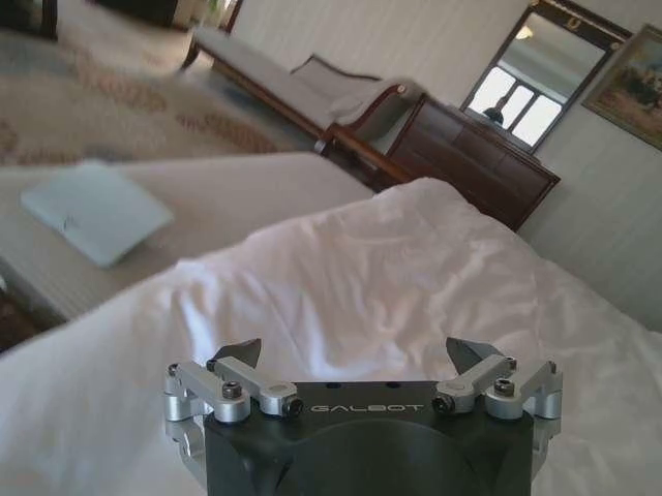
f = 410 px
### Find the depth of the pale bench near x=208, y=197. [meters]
0.960 meters.

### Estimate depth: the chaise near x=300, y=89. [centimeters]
340.2 centimeters.

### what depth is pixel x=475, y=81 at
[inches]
130.3 inches.

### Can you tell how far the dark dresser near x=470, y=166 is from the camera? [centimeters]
303.7 centimeters.

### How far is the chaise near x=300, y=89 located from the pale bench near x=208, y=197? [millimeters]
2744 millimeters.

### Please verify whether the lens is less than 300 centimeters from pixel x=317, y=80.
No.

